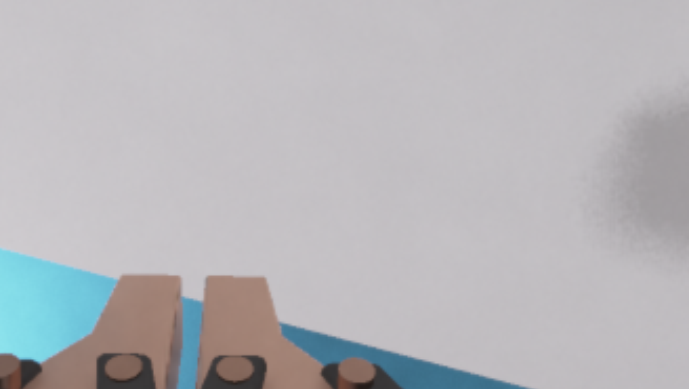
What distance is the surface at (402,99) from the camera at (cm)?
25.3
What distance separates the surface at (358,272) from the surface at (402,99) (cm)?
5.9
Measure the straight-line distance from the surface at (555,66) to the surface at (671,17). (Unit: cm)
3.8
how far the surface at (263,112) from the surface at (454,104)
(Unit: cm)
6.3
Find the depth of the surface at (555,66). (Unit: cm)
25.1
distance from camera to the surface at (454,104) (cm)?
25.2
